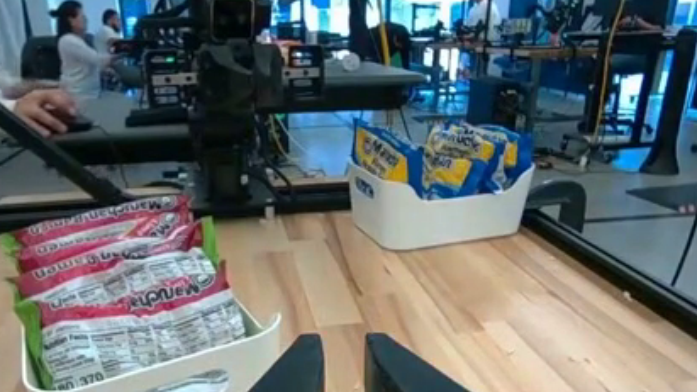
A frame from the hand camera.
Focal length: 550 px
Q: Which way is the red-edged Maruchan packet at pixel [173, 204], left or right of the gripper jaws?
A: Left.
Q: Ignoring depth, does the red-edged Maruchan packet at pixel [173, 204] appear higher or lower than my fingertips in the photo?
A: Higher.
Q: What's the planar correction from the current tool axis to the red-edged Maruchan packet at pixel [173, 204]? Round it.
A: Left 10 centimeters / down 5 centimeters.
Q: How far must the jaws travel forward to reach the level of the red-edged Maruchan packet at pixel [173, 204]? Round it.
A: 32 centimeters.
